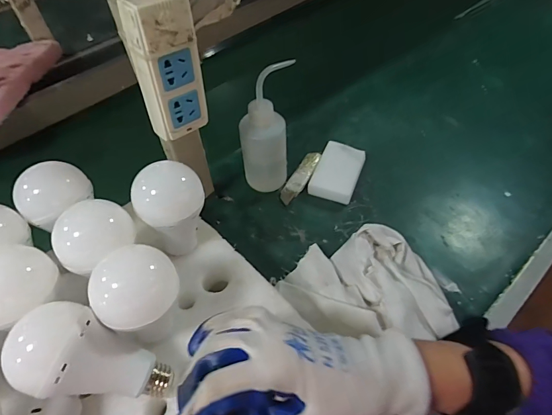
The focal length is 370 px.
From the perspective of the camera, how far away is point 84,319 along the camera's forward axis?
273 millimetres

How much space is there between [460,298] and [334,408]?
289 mm

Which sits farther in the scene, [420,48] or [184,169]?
[420,48]

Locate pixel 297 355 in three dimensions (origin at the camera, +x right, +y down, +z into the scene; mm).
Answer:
(13, 87, 217)

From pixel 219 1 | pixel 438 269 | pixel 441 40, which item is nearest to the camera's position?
pixel 219 1

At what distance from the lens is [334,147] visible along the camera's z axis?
56.9 centimetres

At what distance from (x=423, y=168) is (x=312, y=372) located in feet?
1.454

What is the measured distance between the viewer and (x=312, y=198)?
53.3 centimetres

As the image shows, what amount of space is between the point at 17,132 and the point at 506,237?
76.8cm

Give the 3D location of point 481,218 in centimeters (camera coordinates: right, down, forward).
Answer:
(28.6, 1.5, 51.0)

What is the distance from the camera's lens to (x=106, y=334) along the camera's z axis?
0.931ft

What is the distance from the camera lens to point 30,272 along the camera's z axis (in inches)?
11.76

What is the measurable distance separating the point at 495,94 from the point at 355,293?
1.704ft

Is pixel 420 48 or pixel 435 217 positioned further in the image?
pixel 420 48

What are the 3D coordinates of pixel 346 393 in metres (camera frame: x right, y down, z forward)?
(0.041, 0.108, 0.214)

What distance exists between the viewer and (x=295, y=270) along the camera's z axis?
1.492ft

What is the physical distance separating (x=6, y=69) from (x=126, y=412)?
0.670 m

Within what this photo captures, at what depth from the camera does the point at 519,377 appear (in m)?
0.250

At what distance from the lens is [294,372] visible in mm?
213

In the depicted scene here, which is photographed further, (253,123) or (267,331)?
(253,123)

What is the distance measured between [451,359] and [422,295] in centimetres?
13.4

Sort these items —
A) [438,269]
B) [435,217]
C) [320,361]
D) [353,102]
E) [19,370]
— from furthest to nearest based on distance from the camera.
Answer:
[353,102] → [435,217] → [438,269] → [19,370] → [320,361]

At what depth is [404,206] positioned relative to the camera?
52.6cm
